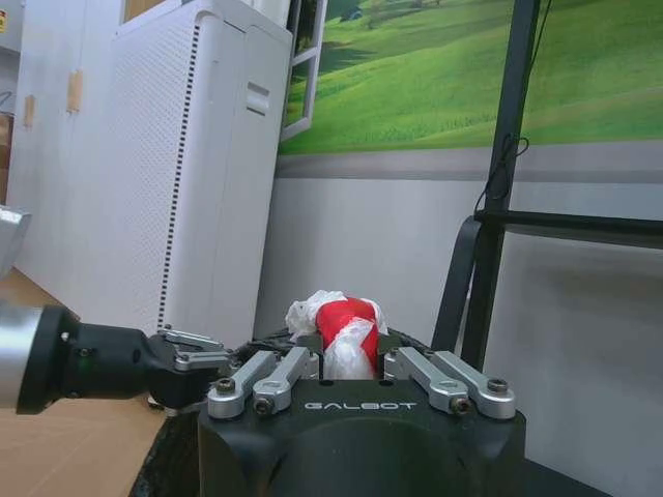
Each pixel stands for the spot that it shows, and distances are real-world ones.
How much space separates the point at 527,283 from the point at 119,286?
107.4cm

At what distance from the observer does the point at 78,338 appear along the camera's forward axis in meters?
0.260

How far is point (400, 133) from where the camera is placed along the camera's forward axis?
46.56 inches

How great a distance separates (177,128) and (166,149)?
66 millimetres

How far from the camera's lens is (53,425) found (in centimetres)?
90.5

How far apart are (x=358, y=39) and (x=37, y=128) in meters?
1.716

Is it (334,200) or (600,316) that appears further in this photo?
(334,200)

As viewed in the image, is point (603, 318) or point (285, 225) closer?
point (603, 318)

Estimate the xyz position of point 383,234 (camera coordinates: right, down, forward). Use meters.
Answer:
(0.173, -0.052, 1.206)

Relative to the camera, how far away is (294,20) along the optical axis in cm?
150.3

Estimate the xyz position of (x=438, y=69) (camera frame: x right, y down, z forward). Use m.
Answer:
(0.311, -0.500, 1.106)

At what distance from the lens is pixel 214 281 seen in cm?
106.8

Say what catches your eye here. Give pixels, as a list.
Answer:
- scrap (342, 326)

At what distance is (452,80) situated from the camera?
1078 mm

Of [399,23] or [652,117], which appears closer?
[652,117]

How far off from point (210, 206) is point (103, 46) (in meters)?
0.922

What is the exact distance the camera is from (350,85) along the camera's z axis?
1.322 meters

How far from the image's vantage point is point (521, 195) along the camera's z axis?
0.946 m
